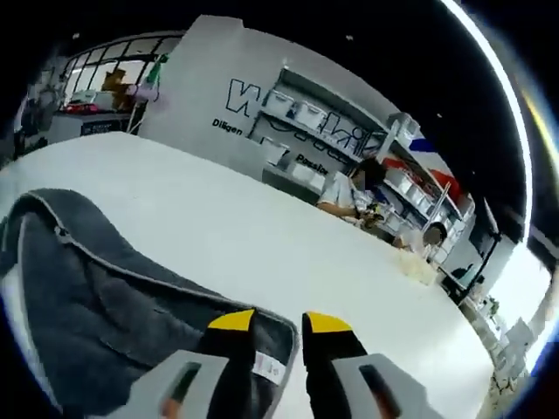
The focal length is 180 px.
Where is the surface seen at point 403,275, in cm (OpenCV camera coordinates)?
(57.7, 24.5, 69.4)

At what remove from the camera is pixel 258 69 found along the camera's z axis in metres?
1.936

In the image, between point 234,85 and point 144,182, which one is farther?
point 234,85

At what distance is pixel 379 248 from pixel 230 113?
2491 millimetres

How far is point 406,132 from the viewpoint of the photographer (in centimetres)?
202.1

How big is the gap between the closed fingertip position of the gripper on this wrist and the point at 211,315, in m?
0.133

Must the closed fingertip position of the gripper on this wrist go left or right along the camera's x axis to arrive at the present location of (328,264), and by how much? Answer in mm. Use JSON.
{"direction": "right", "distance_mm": 122}

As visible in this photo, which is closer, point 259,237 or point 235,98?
point 259,237

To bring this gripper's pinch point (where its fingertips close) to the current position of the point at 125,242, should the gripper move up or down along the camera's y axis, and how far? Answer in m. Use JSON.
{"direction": "up", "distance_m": 0.025}

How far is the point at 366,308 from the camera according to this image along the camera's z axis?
0.364 meters

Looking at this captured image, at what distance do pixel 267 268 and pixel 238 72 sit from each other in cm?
278.0

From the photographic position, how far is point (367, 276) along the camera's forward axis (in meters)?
0.519

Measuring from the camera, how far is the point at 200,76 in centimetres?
181.3

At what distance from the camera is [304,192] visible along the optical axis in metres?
2.583

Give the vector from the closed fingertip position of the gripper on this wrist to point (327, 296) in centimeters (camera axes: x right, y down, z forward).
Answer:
(8.9, 9.9, 22.9)

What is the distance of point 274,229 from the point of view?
531mm

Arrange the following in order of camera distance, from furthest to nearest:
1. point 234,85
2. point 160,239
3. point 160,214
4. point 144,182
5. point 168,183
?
point 234,85
point 168,183
point 144,182
point 160,214
point 160,239

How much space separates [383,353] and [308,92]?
2.782 m

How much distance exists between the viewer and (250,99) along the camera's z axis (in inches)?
84.82

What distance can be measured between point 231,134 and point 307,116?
940mm

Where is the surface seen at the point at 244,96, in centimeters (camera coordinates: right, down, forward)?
(-51.2, -179.5, 212.2)

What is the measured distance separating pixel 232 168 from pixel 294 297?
4.059 feet

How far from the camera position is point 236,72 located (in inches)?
74.85

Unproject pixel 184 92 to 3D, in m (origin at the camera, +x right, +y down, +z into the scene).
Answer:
(-1.372, -1.872, 1.884)

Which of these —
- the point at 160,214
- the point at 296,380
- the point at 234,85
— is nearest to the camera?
the point at 296,380

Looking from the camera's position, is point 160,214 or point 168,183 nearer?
point 160,214

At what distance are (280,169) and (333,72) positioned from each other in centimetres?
189.7
